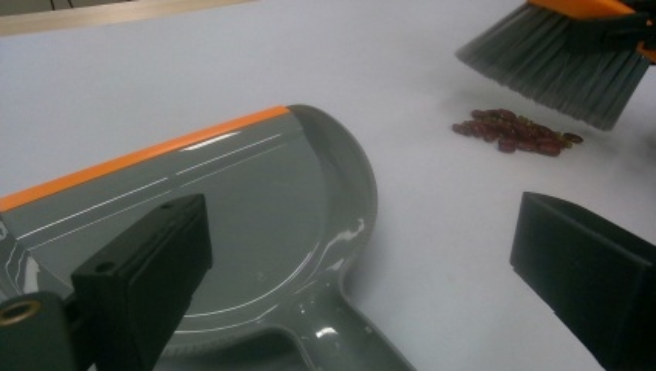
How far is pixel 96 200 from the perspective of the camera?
0.584ft

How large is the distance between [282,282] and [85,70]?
240 millimetres

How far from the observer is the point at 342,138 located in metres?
0.209

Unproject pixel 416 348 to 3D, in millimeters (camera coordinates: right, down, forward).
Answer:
(41, 75, 154)

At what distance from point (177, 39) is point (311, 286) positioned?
0.894 ft

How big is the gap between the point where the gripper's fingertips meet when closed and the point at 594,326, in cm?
6.8

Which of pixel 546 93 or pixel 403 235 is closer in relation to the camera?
pixel 403 235

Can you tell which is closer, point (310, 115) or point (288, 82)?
point (310, 115)

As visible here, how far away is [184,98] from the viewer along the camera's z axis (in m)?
0.255

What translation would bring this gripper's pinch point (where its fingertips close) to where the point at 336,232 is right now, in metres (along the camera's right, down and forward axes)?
(-0.005, 0.019, 0.077)

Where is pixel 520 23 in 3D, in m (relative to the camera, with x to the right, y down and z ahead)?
(0.142, -0.120, 0.247)

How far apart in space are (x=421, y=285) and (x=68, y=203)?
189 mm

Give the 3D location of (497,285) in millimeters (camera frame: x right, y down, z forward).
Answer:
(92, 54, 181)

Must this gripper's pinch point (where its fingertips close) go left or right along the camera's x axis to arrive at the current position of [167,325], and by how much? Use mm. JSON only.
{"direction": "left", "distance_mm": 44}

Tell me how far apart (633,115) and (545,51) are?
161mm

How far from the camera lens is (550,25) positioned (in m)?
0.240

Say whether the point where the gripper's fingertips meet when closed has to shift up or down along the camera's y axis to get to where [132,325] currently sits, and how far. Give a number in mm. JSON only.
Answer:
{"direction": "down", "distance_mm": 17}

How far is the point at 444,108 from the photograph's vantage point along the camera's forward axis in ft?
0.951

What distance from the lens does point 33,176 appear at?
190 mm

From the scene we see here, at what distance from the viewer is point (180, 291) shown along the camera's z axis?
74 millimetres

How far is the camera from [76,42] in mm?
287

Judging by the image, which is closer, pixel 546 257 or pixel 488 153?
pixel 546 257

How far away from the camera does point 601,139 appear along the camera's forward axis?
28.9cm

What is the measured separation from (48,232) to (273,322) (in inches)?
4.63

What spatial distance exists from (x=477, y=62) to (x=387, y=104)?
0.247ft

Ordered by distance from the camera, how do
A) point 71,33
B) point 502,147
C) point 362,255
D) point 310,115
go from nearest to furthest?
1. point 362,255
2. point 310,115
3. point 502,147
4. point 71,33

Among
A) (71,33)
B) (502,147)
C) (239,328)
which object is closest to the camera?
(239,328)
